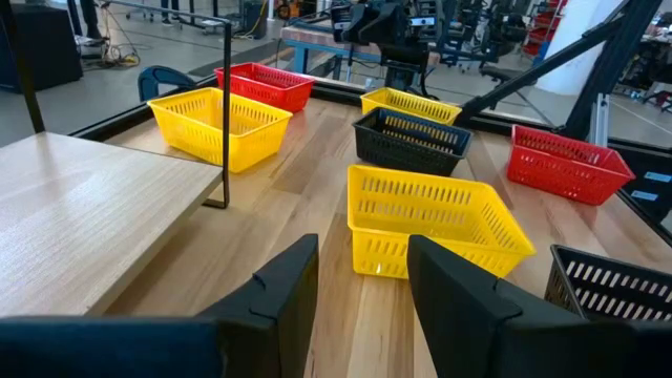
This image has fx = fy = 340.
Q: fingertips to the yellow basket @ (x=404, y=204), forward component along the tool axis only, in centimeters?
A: 24.6cm from the fingertips.
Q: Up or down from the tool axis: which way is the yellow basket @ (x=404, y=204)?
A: Go down.
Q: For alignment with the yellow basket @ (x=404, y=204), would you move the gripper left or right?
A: Right, as far as I can tell.
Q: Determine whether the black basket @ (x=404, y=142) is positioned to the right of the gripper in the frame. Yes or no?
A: Yes.
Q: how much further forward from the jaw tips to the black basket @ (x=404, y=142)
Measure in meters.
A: About 0.337m, forward only.
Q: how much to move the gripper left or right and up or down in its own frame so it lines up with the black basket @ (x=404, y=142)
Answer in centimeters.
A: Move 7.4cm to the right and 3.3cm down.
